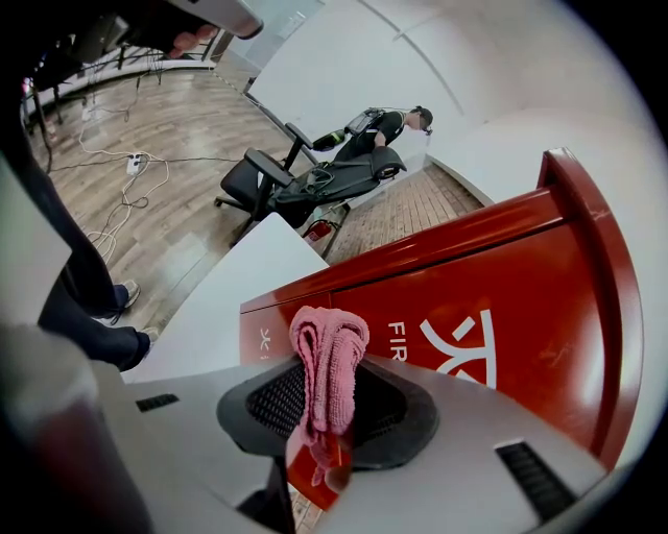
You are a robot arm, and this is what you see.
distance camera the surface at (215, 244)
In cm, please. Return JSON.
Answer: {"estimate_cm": 99.4}
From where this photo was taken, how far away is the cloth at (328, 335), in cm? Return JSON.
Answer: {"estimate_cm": 6.8}
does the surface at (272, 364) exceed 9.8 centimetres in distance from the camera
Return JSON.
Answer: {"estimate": false}
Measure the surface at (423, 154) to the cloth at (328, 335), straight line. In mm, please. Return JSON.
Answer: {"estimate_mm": 2568}
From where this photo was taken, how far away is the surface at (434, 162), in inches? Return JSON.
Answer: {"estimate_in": 53.9}
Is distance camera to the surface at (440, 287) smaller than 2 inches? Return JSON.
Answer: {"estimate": false}
